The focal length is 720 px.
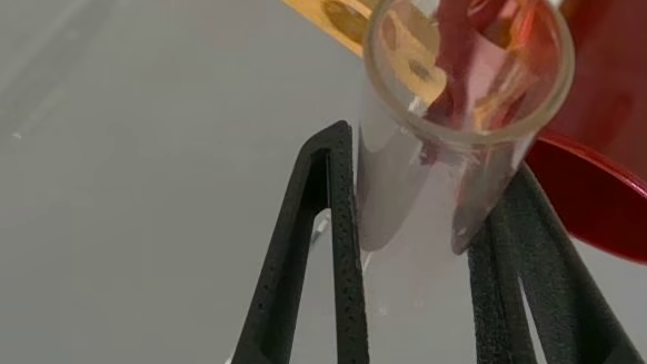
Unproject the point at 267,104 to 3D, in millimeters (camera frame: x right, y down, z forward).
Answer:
(-33, -47, 434)

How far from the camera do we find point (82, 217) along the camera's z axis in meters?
0.425

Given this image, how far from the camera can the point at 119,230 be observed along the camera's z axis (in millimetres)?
426

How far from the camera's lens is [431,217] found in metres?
0.103

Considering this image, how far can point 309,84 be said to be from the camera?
1.433 feet

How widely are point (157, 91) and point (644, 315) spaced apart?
0.336 meters

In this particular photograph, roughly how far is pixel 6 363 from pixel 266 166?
187 mm

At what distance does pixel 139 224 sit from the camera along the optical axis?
0.427 meters

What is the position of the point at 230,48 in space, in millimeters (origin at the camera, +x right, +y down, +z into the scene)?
(-55, -80, 434)

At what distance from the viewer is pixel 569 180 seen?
0.891 ft

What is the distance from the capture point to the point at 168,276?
42.8cm

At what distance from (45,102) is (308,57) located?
15.7 centimetres

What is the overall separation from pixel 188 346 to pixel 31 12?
21.7cm

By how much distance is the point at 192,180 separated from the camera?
1.411 ft

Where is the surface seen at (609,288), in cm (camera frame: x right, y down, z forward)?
(18.3, 6.8, 45.2)

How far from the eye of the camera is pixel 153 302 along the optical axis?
16.80 inches

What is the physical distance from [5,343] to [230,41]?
219mm

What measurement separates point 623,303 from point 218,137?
0.905 ft
